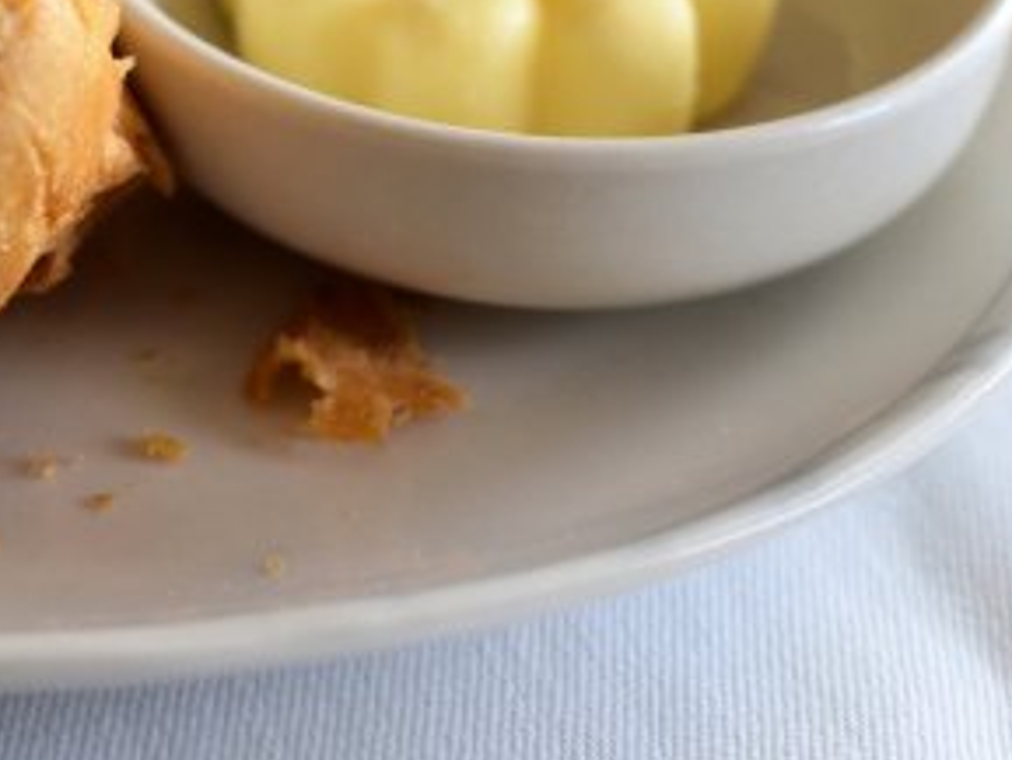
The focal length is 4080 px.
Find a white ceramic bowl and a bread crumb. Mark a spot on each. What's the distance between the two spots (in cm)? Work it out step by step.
White ceramic bowl: at (593, 201), depth ~ 33.5 cm
Bread crumb: at (355, 365), depth ~ 33.9 cm
Offset across the image ~ 2.4 cm
Depth offset = 33.9 - 33.5 = 0.4 cm
Total distance = sqrt(offset across the image**2 + depth offset**2) = sqrt(2.4**2 + 0.4**2) = 2.4 cm
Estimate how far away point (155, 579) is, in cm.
31.3
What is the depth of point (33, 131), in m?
0.32
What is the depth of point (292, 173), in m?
0.34
